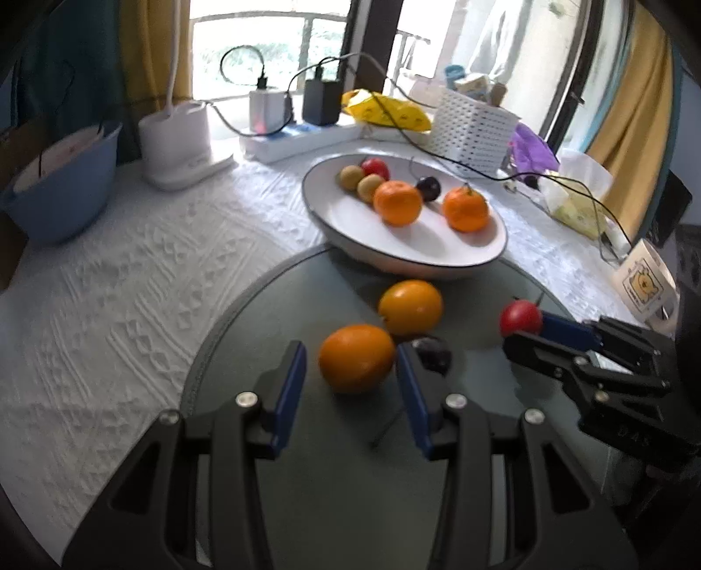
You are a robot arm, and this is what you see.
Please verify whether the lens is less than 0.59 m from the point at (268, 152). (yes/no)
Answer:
Yes
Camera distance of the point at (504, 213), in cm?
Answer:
28.8 cm
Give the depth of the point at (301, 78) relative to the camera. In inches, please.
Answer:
57.1 in
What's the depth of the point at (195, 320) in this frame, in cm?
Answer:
14.1 cm
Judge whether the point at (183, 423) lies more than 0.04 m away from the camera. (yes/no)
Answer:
Yes
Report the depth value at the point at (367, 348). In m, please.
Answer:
0.117 m
